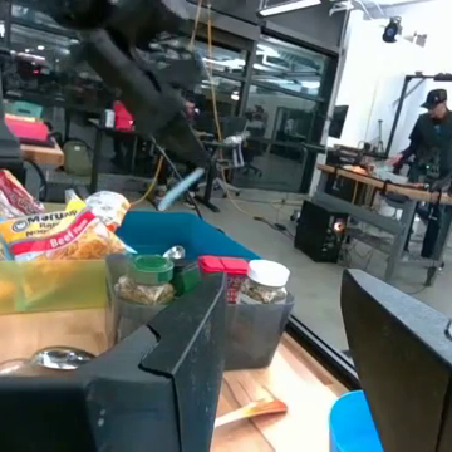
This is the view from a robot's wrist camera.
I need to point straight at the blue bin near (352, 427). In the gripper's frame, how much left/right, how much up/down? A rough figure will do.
Right by 0.07 m, down by 0.23 m.

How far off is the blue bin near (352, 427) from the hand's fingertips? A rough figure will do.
Roughly 0.29 m.

